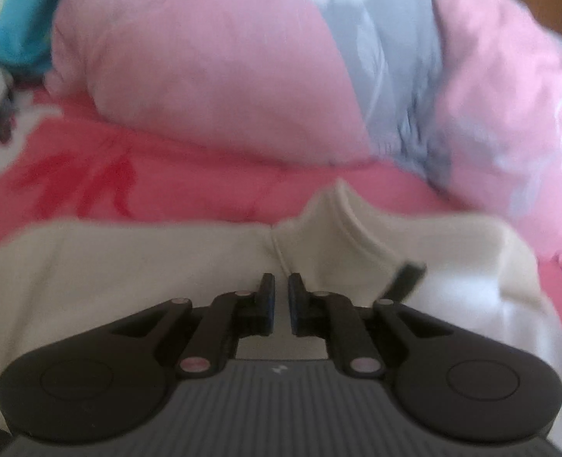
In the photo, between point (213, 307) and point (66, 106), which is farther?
point (66, 106)

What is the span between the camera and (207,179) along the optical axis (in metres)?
0.216

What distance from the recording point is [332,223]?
0.505 ft

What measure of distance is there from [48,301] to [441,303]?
206 millimetres

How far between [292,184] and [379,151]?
0.326 ft

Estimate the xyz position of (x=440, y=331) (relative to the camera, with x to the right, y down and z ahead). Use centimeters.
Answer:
(4.4, 2.9, 6.7)

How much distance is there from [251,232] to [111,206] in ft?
0.360

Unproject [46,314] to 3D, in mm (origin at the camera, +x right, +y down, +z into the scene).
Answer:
(-104, 40, 93)

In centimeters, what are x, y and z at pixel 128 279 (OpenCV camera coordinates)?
(-7.2, 2.5, 12.1)

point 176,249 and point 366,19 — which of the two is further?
point 366,19

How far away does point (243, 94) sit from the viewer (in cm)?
21.0

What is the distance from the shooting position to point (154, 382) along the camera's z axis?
48mm

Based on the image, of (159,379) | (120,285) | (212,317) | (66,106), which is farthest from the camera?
(66,106)

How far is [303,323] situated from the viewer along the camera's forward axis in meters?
0.095

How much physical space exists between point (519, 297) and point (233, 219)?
0.214 metres

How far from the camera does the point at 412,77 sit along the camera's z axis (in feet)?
0.713

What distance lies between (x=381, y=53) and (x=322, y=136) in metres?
0.093

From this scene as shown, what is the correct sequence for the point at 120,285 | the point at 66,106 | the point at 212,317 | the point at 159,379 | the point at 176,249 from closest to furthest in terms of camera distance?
1. the point at 159,379
2. the point at 212,317
3. the point at 120,285
4. the point at 176,249
5. the point at 66,106

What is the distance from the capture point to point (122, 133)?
22.9 cm

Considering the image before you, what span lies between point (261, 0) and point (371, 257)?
0.214 m

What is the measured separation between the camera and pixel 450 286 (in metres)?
0.156

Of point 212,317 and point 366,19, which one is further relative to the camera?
point 366,19

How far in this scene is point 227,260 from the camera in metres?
0.144
